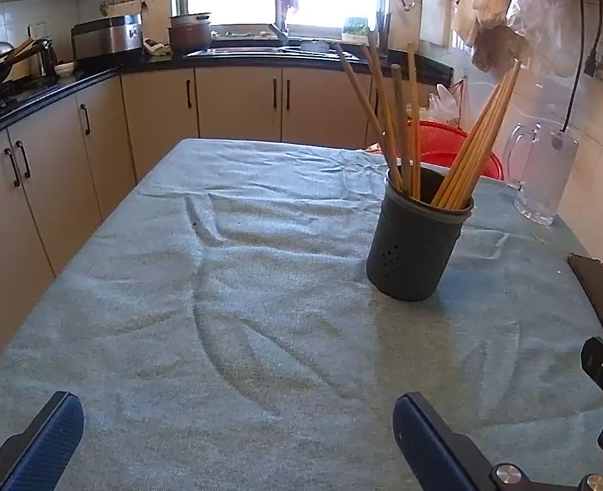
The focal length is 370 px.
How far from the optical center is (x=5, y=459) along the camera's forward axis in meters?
0.055

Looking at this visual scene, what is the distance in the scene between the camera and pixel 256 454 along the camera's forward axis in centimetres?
19.6

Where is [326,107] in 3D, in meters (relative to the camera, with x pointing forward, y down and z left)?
(1.462, -0.577, -0.119)

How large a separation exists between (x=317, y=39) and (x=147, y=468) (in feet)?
6.732

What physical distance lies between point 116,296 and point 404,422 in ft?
0.893

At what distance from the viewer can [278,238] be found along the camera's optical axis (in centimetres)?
38.8

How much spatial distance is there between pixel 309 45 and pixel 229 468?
1.679 m

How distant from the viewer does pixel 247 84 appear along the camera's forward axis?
1.417m

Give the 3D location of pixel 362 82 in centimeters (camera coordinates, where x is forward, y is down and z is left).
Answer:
(139.5, -67.0, -27.1)

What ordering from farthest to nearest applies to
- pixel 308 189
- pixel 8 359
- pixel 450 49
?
1. pixel 450 49
2. pixel 308 189
3. pixel 8 359

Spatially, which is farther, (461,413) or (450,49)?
(450,49)

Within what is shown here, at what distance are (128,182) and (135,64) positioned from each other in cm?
57.8

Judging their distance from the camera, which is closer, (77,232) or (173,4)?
(77,232)

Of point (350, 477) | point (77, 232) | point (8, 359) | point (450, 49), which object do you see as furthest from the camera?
point (450, 49)

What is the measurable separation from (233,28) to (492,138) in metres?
1.957

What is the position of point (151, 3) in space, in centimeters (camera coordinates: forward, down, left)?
(160.7, -139.3, 75.1)

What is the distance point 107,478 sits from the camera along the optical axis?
0.162 meters

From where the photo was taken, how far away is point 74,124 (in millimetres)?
1100

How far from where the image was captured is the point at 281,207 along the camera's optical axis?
44.4cm

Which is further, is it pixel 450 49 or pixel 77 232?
pixel 450 49

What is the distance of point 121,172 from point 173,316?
4.875ft

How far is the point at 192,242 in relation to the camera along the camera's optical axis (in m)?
0.367

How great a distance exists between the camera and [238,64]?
53.84 inches
